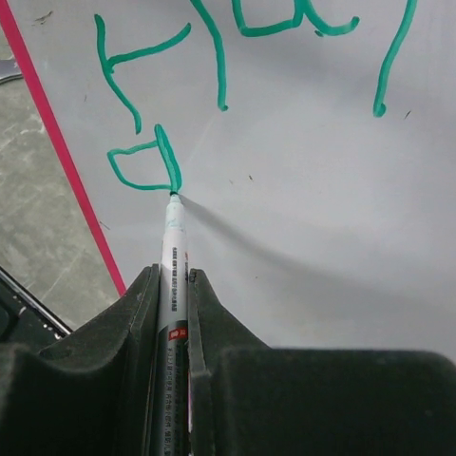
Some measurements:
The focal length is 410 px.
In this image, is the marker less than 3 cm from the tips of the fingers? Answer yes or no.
no
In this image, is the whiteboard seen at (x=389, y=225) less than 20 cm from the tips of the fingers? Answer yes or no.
yes
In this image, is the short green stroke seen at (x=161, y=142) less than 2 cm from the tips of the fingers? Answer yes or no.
no
